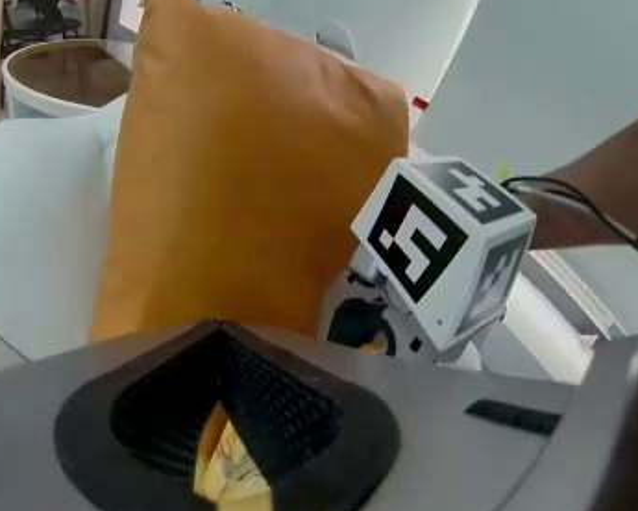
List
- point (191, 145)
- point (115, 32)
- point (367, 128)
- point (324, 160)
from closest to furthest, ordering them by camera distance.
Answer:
point (191, 145), point (324, 160), point (367, 128), point (115, 32)

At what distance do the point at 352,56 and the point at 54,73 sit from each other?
2.888ft

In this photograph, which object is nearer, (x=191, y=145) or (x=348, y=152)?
(x=191, y=145)

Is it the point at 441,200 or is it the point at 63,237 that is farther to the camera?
the point at 63,237

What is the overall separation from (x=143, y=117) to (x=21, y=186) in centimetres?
15.0

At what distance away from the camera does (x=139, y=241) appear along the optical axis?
0.182m

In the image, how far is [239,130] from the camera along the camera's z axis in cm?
20.1

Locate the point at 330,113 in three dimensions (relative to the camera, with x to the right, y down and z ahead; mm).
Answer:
(17, -137, 261)

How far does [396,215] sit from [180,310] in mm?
169

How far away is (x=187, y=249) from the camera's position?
0.199 meters

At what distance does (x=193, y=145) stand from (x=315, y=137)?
0.387 ft

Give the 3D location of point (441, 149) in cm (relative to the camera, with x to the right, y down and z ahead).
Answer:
(33.7, -26.2, 73.4)

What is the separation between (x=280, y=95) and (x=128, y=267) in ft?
0.648

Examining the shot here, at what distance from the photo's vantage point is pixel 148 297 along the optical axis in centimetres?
19.1

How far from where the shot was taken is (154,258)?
187 millimetres

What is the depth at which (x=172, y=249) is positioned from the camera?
0.192 meters

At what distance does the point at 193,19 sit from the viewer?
165 mm

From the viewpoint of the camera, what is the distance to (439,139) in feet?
2.374

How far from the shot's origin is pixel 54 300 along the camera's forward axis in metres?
0.196

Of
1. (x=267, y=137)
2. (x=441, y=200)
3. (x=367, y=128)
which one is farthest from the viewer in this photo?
(x=367, y=128)

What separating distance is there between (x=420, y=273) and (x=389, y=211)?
0.037 metres

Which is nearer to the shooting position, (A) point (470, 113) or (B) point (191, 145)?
(B) point (191, 145)

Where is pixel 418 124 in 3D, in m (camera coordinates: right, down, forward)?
(0.288, -0.333, 0.732)
